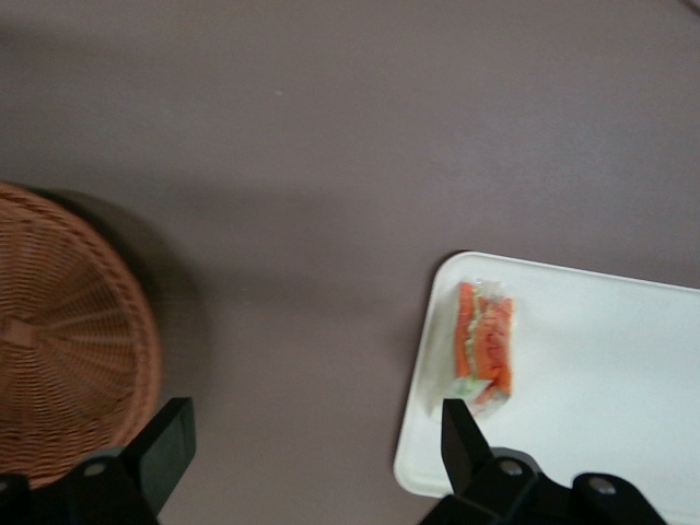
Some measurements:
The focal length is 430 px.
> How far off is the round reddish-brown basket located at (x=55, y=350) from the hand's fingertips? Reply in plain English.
Around 15 inches, I'd say.
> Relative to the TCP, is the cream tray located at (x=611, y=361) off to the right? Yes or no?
Yes.
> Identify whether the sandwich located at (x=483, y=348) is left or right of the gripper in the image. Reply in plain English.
Right for the sandwich located at (x=483, y=348).
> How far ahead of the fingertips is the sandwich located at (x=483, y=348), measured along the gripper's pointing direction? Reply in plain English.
Around 9 inches forward.
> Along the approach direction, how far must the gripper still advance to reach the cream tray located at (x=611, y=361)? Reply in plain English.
About 10 inches, forward only.
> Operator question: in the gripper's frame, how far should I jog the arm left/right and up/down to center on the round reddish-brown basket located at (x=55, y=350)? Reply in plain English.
Shift 11 inches left and 3 inches down.
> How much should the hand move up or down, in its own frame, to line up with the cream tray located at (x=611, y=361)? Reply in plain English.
It's 3 inches down.
